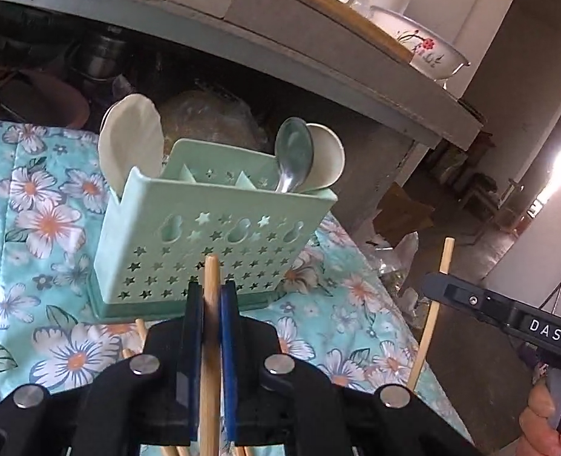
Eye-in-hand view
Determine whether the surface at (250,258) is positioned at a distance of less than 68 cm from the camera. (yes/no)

Yes.

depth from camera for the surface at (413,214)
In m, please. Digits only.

1.272

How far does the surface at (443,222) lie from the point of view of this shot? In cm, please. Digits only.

313.3

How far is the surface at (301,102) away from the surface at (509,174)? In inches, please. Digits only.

167.9

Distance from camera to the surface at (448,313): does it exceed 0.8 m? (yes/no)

Yes.

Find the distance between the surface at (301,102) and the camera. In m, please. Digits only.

0.822

